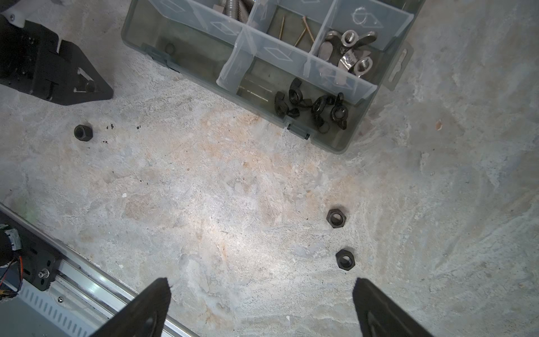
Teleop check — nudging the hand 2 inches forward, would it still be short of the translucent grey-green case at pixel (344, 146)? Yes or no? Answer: Yes.
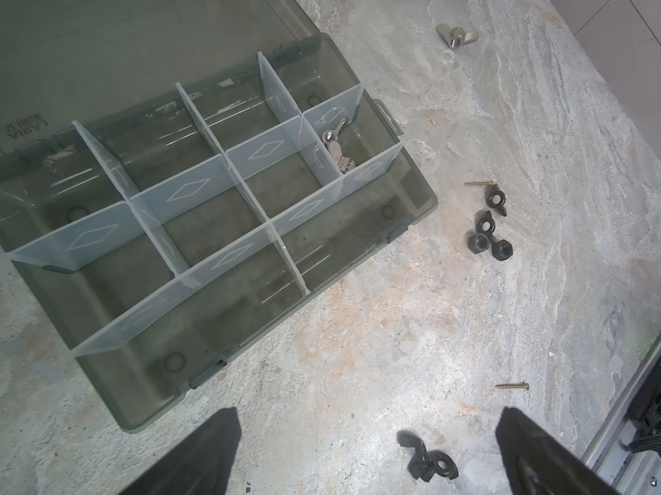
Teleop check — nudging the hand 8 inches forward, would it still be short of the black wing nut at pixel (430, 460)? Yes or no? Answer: No.
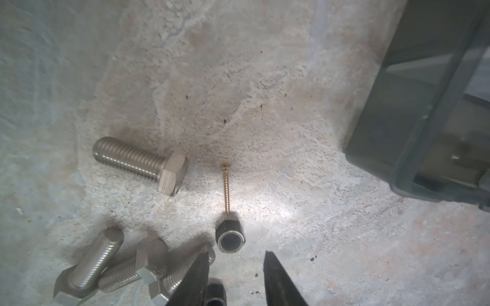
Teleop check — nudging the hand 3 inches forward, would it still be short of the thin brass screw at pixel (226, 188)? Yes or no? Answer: No.
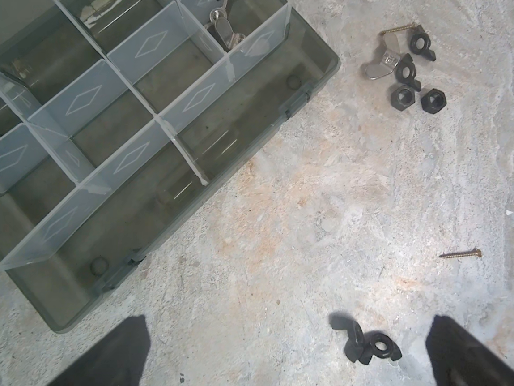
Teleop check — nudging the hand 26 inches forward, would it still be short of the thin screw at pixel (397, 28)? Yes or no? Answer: No.
